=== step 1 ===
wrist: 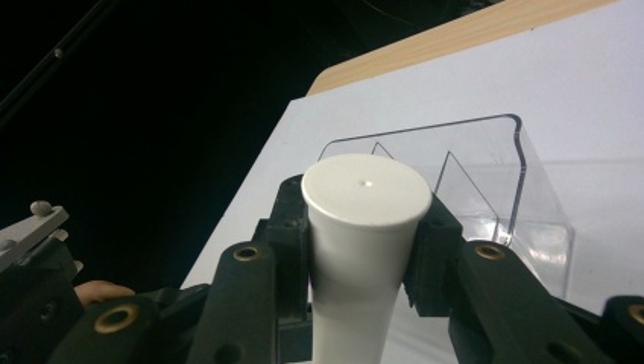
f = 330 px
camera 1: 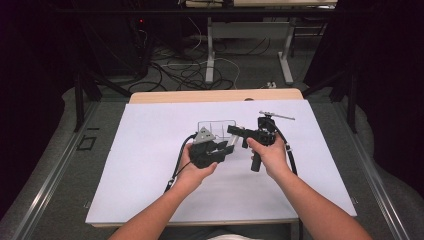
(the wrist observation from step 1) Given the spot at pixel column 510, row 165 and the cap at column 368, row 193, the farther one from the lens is the spot at pixel column 510, row 165.
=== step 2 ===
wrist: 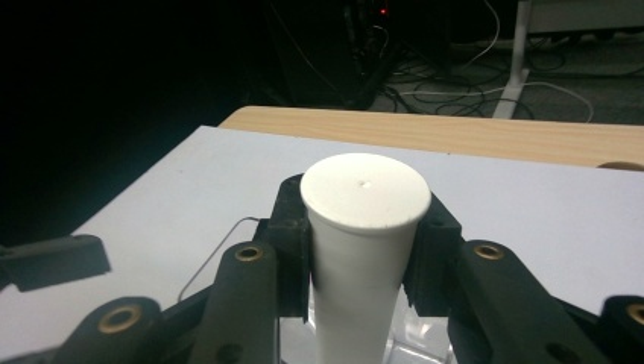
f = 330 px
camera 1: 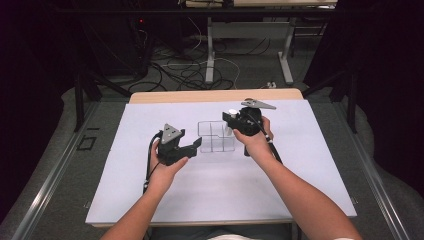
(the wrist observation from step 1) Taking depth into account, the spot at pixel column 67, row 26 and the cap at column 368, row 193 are 1143 mm apart.
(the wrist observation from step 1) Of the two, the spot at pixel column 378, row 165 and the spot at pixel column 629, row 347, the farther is the spot at pixel column 378, row 165.
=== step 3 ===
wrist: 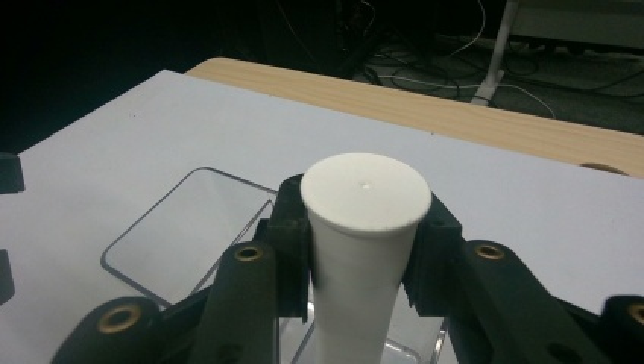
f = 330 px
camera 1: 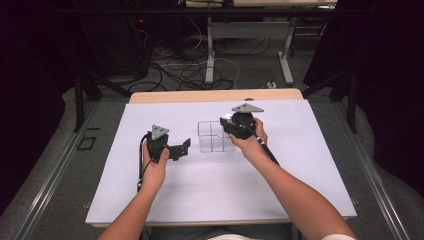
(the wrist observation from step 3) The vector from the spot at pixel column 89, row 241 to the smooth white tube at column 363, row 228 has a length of 287 mm.
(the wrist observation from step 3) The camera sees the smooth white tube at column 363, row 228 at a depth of 68 mm.
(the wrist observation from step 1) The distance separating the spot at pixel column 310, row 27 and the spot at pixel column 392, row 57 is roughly 952 mm.
